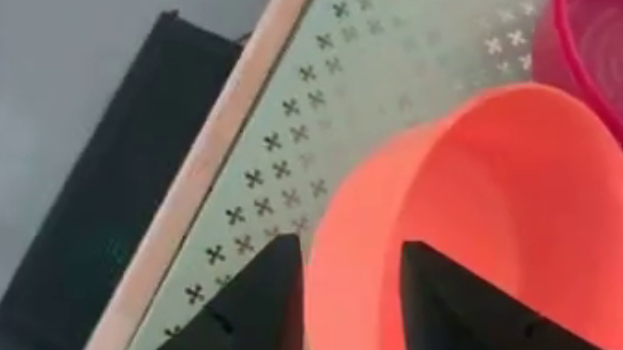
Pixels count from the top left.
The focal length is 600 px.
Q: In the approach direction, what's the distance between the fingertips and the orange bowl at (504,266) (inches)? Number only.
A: 3.7
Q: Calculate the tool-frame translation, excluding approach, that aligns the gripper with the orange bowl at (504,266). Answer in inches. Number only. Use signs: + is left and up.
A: [-2.4, -2.1]
